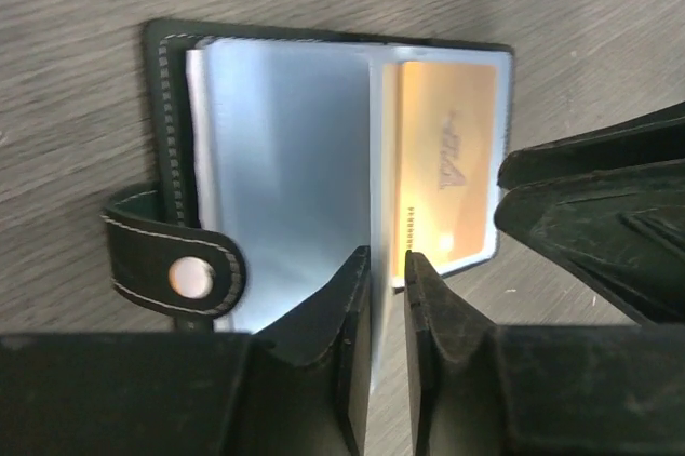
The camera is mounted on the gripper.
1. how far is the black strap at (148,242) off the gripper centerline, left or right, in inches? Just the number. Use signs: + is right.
-2.3
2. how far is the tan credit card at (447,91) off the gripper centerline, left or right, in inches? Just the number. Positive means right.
1.0
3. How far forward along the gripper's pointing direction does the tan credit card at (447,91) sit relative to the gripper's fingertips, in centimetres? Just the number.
7.0
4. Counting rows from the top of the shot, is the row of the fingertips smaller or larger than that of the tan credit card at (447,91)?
larger
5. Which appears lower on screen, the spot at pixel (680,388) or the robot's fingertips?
the spot at pixel (680,388)
